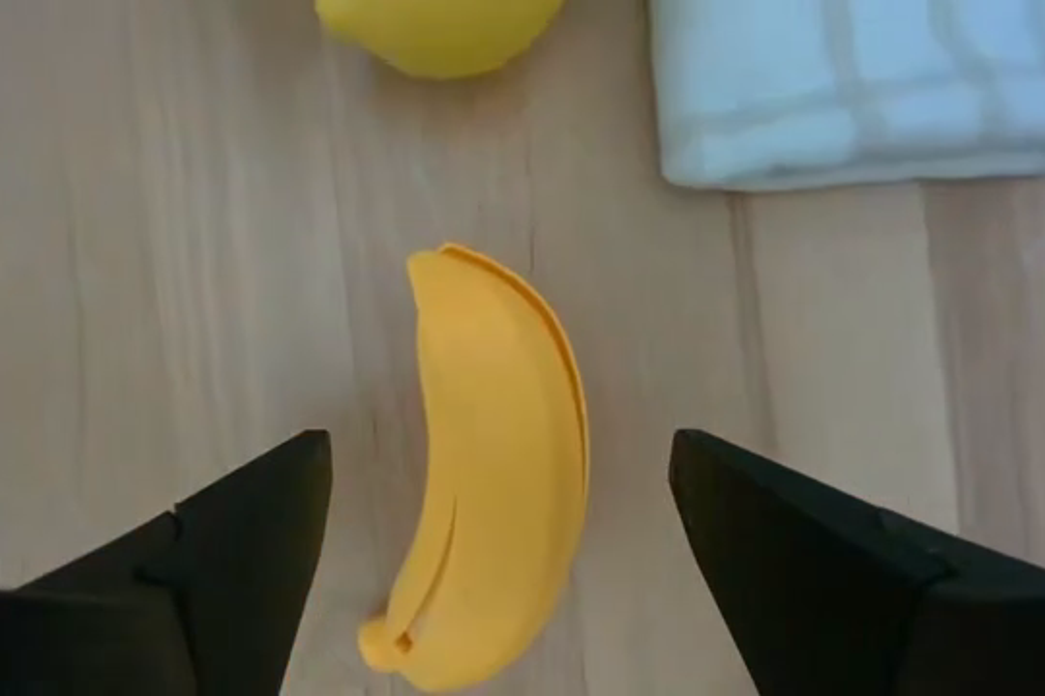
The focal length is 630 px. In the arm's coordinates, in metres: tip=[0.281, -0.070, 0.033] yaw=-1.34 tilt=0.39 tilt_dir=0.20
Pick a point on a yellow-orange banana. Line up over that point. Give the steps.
Yellow-orange banana: at (494, 484)
Where the gripper would land: (502, 456)
Error right in the picture: about -0.002 m
Error up in the picture: about -0.005 m
Picture right, in the arm's axes = (cos(yaw), sin(yaw)) = (cos(-1.34), sin(-1.34)) = (0.229, -0.973)
Picture up, in the arm's axes = (-sin(yaw), cos(yaw)) = (0.973, 0.229)
Move = error right * picture right + error up * picture up = -0.002 * (0.229, -0.973) + (-0.005) * (0.973, 0.229) = (-0.005, 0.001) m
Goal = tip + move = (0.281, -0.070) + (-0.005, 0.001) = (0.276, -0.069) m
Distance to move = sqrt((-0.005)^2 + 0.001^2) = 0.005 m
Lined up before moving (within 0.02 m)? 0.005 < 0.02, so yes
